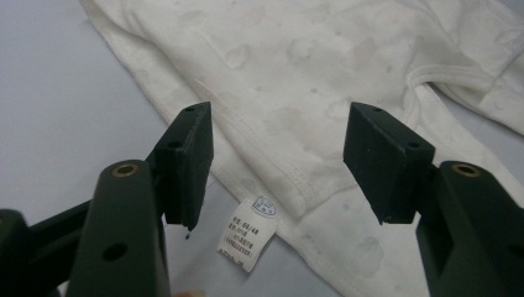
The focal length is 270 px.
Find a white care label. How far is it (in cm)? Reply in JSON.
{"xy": [250, 234], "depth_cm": 12.6}
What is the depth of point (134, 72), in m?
0.154
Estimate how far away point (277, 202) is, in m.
0.135
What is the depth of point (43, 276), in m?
0.062
